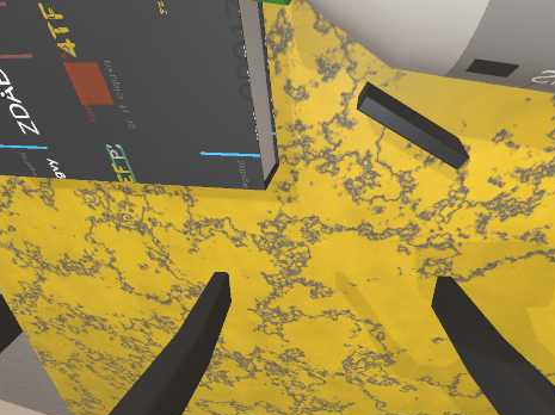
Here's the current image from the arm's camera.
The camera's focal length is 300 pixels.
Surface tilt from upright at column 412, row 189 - 90°
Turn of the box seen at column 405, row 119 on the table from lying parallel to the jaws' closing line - 27°
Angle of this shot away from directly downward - 38°
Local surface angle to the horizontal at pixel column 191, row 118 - 0°
